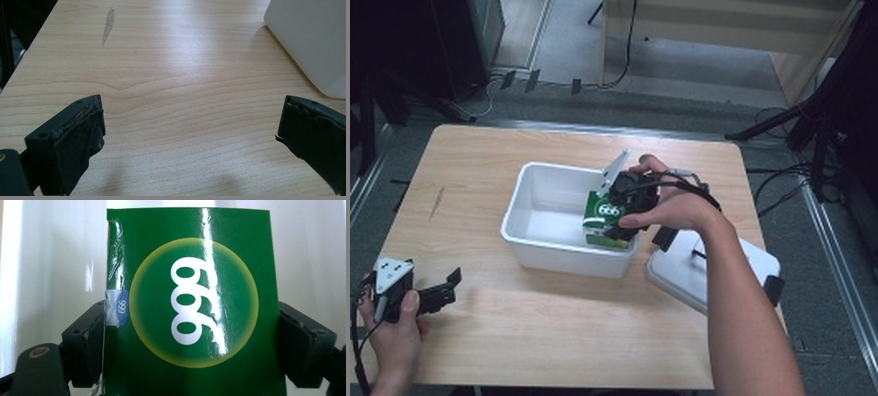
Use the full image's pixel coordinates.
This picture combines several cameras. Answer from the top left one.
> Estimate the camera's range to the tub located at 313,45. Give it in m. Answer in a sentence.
I'd say 0.17 m.
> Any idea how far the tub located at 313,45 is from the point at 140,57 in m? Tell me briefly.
roughly 0.17 m
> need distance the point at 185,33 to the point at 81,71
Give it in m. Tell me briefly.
Approximately 0.13 m.
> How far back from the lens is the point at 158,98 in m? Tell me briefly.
Somewhere near 0.15 m.
